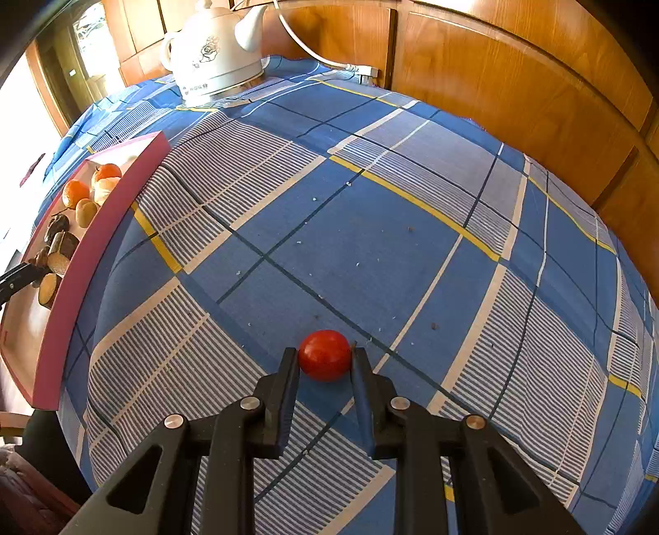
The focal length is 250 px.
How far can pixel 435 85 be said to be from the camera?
0.260 m

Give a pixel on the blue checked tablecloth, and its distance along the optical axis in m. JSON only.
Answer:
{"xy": [412, 255], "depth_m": 0.162}

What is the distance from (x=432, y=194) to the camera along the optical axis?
0.187 meters

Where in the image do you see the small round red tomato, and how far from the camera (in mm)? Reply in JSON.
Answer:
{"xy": [325, 356], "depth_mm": 113}

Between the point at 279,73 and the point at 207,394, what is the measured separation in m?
0.495

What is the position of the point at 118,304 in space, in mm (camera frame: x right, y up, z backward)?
(-137, -11, -127)

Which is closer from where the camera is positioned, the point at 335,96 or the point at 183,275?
the point at 183,275

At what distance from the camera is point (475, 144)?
22.6 cm

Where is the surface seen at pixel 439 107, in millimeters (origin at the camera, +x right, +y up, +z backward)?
(177, 278, -286)

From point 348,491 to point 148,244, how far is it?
202 millimetres

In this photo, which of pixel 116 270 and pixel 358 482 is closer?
pixel 358 482

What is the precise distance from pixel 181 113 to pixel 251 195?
27.7 cm

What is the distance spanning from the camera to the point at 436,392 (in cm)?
12.3

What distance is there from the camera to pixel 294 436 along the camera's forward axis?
0.373 feet

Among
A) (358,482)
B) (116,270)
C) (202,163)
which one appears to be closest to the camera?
(358,482)

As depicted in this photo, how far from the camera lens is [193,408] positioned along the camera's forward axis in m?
0.117

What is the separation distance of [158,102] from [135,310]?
48.4cm

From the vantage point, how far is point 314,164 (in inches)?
7.91

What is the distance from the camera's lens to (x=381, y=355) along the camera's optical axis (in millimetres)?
134
